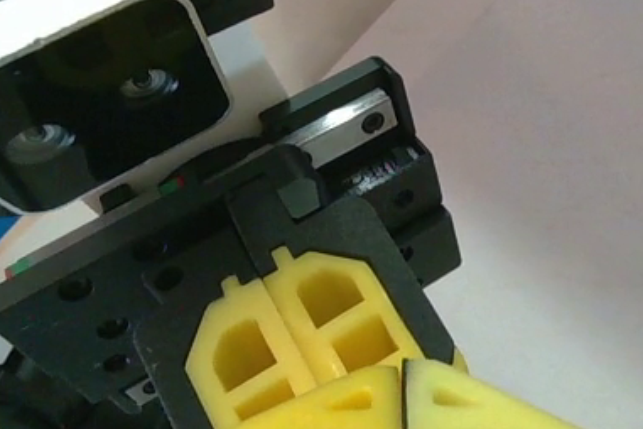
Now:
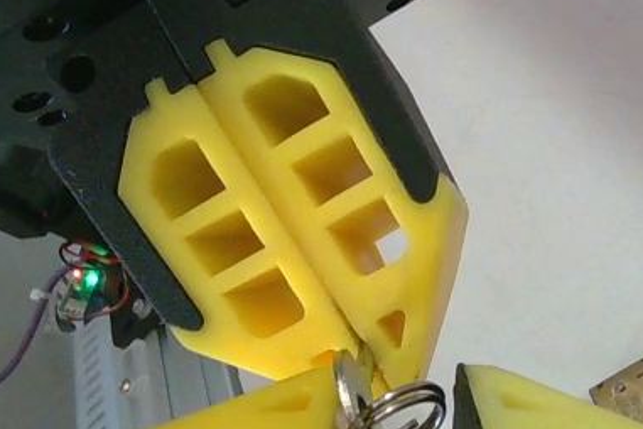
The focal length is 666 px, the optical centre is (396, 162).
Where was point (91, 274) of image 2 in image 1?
out of view
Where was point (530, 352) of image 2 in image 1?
out of view
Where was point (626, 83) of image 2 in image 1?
[581, 268]
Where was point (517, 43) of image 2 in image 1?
[488, 238]
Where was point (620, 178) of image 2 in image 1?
[582, 355]
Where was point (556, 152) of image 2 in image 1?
[526, 335]
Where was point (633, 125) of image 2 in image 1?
[590, 306]
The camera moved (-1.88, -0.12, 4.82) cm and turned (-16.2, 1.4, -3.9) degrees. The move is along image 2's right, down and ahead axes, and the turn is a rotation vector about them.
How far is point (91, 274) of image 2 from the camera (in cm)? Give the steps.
Match in image 1: out of view, so can't triangulate
Depth ≈ 48.1 cm
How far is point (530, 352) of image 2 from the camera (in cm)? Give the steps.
Match in image 1: out of view, so can't triangulate
Depth ≈ 27.8 cm
